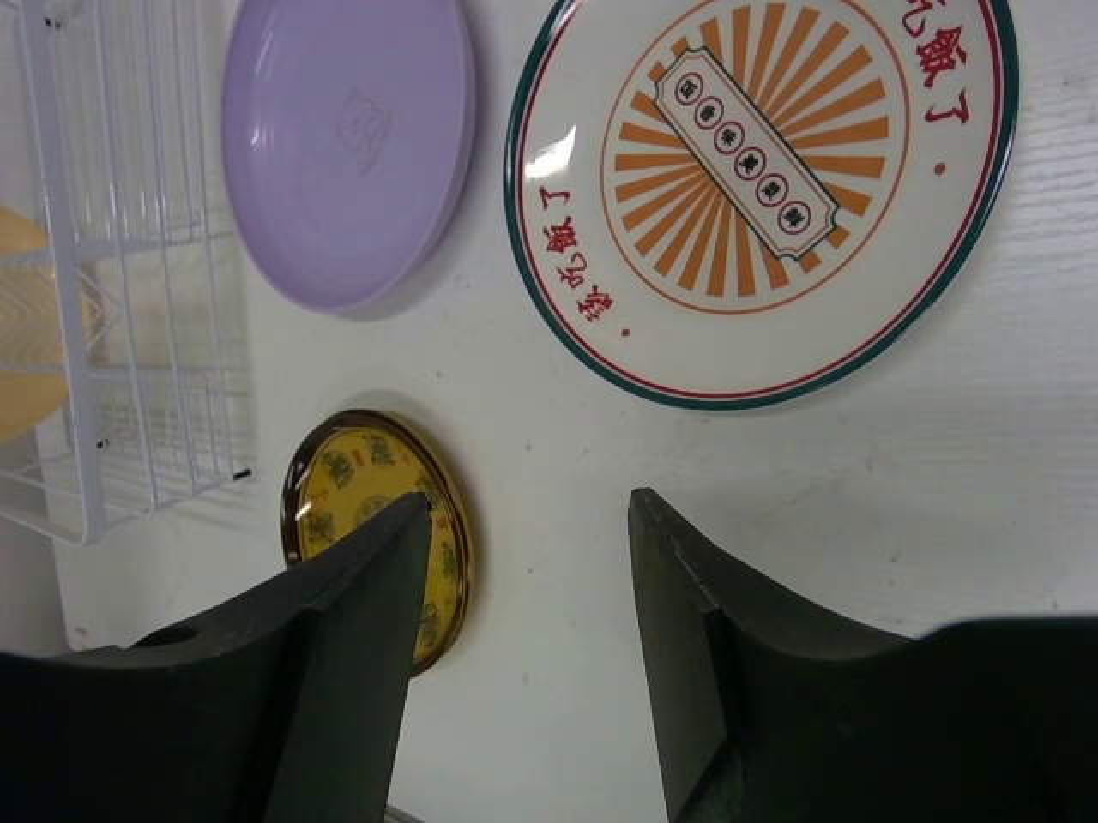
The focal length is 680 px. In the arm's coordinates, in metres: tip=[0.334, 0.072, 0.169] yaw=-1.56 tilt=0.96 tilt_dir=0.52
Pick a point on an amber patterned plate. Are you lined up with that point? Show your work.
Amber patterned plate: at (361, 458)
Spot straight below the gripper: (751, 439)
Gap right in the picture ≈ -0.221 m
Gap up in the picture ≈ -0.021 m
Picture right, in the arm's axes = (cos(yaw), sin(yaw)) = (cos(-1.56), sin(-1.56)) = (0.011, -1.000)
Picture up, in the arm's axes = (-sin(yaw), cos(yaw)) = (1.000, 0.011)
Move = gap right · picture right + gap up · picture up = -0.221 · (0.011, -1.000) + (-0.021) · (1.000, 0.011) = (-0.023, 0.221) m
Target = tip + move = (0.334, 0.072) + (-0.023, 0.221) = (0.311, 0.293) m
Distance to move = √((-0.023)² + 0.221²) = 0.222 m
Lined up (within 0.02 m)? 0.222 ≥ 0.02, so no
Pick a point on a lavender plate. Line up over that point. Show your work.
Lavender plate: at (349, 102)
Spot straight below the gripper: (751, 439)
Gap right in the picture ≈ -0.218 m
Gap up in the picture ≈ 0.175 m
Picture right, in the arm's axes = (cos(yaw), sin(yaw)) = (cos(-1.56), sin(-1.56)) = (0.011, -1.000)
Picture up, in the arm's axes = (-sin(yaw), cos(yaw)) = (1.000, 0.011)
Move = gap right · picture right + gap up · picture up = -0.218 · (0.011, -1.000) + 0.175 · (1.000, 0.011) = (0.173, 0.220) m
Target = tip + move = (0.334, 0.072) + (0.173, 0.220) = (0.507, 0.292) m
Distance to move = √(0.173² + 0.220²) = 0.280 m
Already lined up (within 0.02 m)? 0.280 ≥ 0.02, so no
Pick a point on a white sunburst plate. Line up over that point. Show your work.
White sunburst plate: at (748, 184)
Spot straight below the gripper: (751, 439)
Gap right in the picture ≈ 0.006 m
Gap up in the picture ≈ 0.093 m
Picture right, in the arm's axes = (cos(yaw), sin(yaw)) = (cos(-1.56), sin(-1.56)) = (0.011, -1.000)
Picture up, in the arm's axes = (-sin(yaw), cos(yaw)) = (1.000, 0.011)
Move = gap right · picture right + gap up · picture up = 0.006 · (0.011, -1.000) + 0.093 · (1.000, 0.011) = (0.093, -0.005) m
Target = tip + move = (0.334, 0.072) + (0.093, -0.005) = (0.427, 0.067) m
Distance to move = √(0.093² + (-0.005)²) = 0.093 m
Already lined up (within 0.02 m)? 0.093 ≥ 0.02, so no
